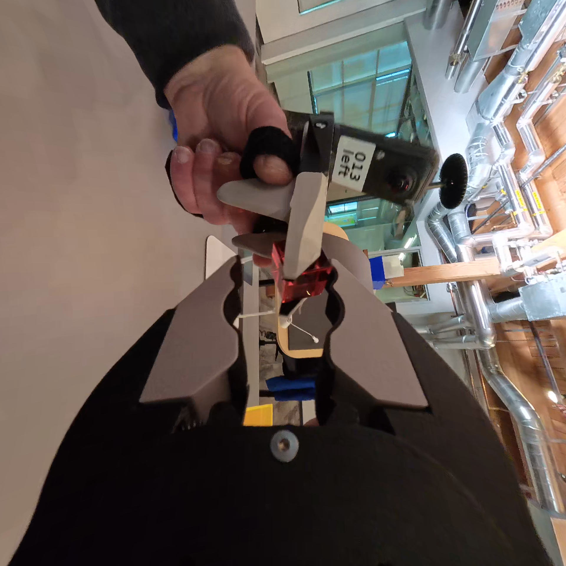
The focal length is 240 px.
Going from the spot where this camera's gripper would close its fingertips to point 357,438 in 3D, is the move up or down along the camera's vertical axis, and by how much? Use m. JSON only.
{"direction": "down", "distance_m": 0.048}

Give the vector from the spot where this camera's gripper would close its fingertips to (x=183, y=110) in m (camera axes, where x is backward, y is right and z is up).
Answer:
(-0.027, -0.076, 0.116)

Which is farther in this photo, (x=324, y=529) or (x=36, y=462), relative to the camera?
(x=36, y=462)

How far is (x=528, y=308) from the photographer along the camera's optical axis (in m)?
2.164

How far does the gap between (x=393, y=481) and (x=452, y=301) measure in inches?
182.99

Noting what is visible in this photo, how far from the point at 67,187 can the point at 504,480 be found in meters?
0.387

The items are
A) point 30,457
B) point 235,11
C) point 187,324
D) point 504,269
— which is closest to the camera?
point 187,324

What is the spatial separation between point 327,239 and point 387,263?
1426mm

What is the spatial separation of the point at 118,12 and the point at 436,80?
4.883 metres

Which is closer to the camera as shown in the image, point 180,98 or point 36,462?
point 180,98

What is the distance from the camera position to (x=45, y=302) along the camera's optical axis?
0.769 feet

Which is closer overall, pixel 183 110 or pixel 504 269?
pixel 183 110

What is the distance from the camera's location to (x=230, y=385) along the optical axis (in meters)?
0.071

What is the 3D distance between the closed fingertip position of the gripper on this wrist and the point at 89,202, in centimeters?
28.3

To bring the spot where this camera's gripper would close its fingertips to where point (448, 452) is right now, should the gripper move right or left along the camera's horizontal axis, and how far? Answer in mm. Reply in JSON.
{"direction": "right", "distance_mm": 36}

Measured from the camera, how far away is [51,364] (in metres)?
0.234

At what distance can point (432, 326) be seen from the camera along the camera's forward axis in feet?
13.206

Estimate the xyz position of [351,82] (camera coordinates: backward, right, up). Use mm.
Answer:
(-4697, 1350, 3956)

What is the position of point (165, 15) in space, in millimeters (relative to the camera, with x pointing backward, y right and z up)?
(-160, -79, 181)

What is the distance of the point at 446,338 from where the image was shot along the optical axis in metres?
3.695

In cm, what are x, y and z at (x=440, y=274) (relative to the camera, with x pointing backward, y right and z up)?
(-271.3, 180.3, 9.6)

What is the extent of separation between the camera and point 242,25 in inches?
6.92

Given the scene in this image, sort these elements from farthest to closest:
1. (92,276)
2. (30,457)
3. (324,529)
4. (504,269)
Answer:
(504,269), (92,276), (30,457), (324,529)

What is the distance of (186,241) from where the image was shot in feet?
1.540

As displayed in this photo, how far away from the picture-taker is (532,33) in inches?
82.40

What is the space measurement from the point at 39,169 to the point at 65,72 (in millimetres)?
134

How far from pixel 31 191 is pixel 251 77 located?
9.41 inches
